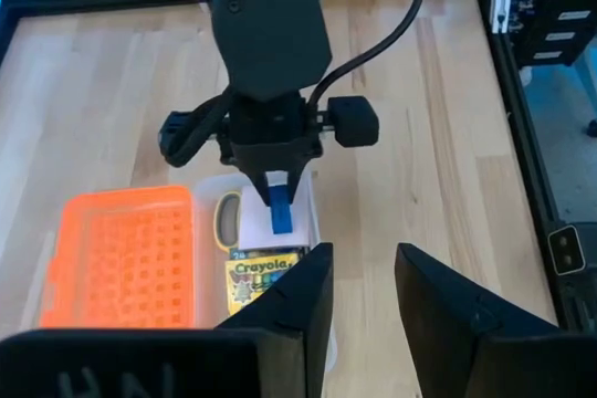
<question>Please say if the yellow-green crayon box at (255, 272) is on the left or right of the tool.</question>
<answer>left</answer>
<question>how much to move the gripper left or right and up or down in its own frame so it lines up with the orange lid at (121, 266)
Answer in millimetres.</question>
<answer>241 left, 143 down</answer>
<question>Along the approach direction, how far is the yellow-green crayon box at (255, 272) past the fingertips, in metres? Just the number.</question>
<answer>0.207</answer>
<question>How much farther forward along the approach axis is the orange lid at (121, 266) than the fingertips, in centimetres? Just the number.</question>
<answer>24.3</answer>
